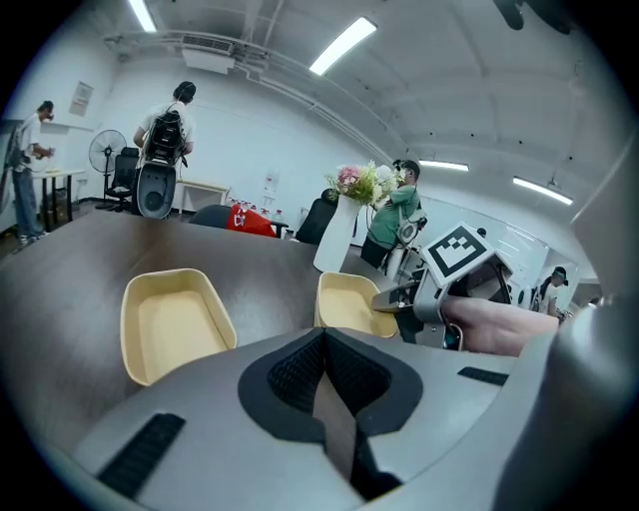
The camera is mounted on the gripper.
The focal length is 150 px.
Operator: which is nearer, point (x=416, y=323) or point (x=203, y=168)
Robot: Point (x=416, y=323).
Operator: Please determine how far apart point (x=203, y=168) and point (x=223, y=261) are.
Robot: 300.8 centimeters.
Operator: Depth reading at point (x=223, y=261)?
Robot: 31.9 centimeters.
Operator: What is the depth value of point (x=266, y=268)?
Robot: 36.4 centimeters.
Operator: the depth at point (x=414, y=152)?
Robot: 346.0 centimeters.
